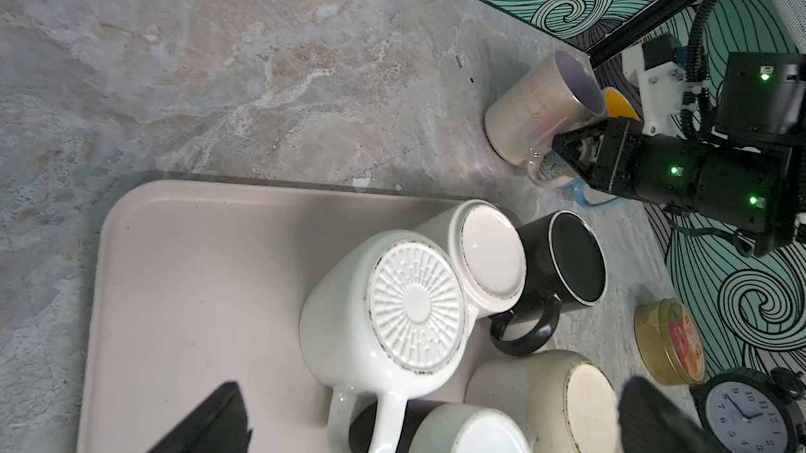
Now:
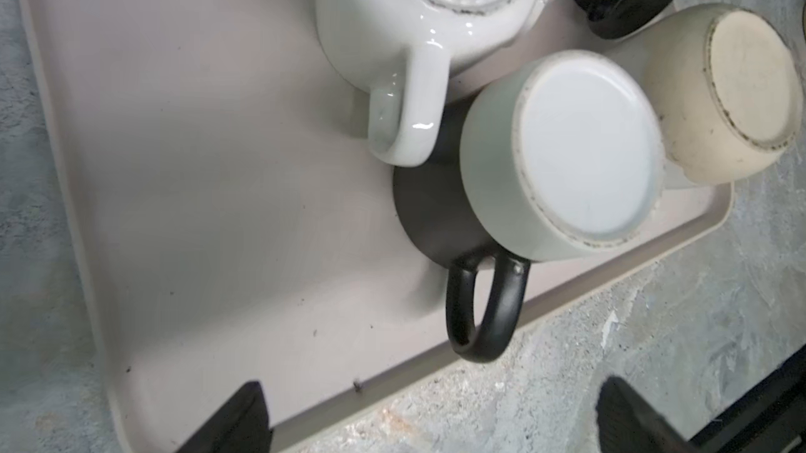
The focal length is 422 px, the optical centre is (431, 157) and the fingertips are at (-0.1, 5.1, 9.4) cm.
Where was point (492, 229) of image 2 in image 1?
out of view
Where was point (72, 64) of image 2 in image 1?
[108, 357]
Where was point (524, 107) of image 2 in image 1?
out of view
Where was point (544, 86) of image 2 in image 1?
[467, 439]
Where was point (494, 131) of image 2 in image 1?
out of view
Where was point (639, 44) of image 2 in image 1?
[524, 371]
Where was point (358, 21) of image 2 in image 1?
[350, 367]
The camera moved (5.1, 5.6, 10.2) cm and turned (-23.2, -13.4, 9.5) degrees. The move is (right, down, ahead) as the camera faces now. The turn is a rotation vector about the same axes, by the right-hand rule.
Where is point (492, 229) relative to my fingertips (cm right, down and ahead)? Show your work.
In image 1: out of view, so can't triangulate
Depth by eye ≈ 15.5 cm
Right of the camera ≈ 2.2 cm
Down from the camera ≈ 2.5 cm
From the fingertips = (right, down, depth) - fingertips = (2.2, 2.5, 15.5) - (-0.1, 5.1, 9.4) = (2.3, -2.6, 6.1) cm
Between the fingers? no
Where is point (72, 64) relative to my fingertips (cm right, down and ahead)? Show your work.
In image 1: (108, 357)
Lens distortion: small
With the camera's turn undone = (108, 357) rotated by (23.2, 13.4, -9.5) degrees = (282, 193)
Disparity in x = 282 - 72 = 210 px
Pixels from centre = 282 - 431 = -149 px
Depth = (focal length * move right - pixels from centre * move ahead) / disparity = (422 * 5.1 - (-149) * 10.2) / 210 = (2152.2 - (-1519.8)) / 210 = 3672 / 210 = 17.5 cm
Right of the camera ≈ -14.9 cm
Down from the camera ≈ -3.7 cm
From the fingertips = (right, down, depth) - fingertips = (-14.9, -3.7, 17.5) - (-0.1, 5.1, 9.4) = (-14.8, -8.8, 8.1) cm
Between the fingers? no
